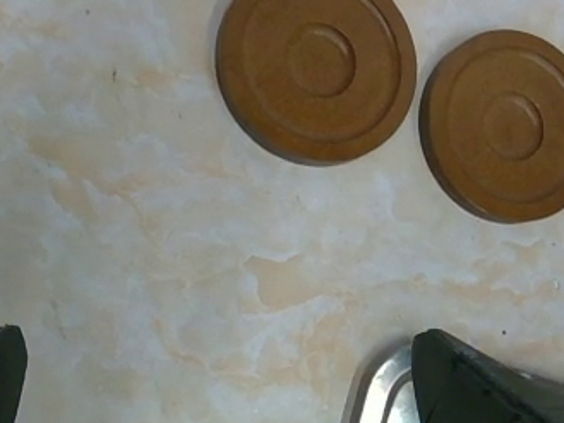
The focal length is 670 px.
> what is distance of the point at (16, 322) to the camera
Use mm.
303 mm
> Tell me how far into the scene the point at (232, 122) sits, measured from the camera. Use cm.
35 cm
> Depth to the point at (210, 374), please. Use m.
0.33 m
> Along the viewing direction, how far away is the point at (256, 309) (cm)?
34 cm
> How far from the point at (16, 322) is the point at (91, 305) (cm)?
4 cm
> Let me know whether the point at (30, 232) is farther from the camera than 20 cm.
yep
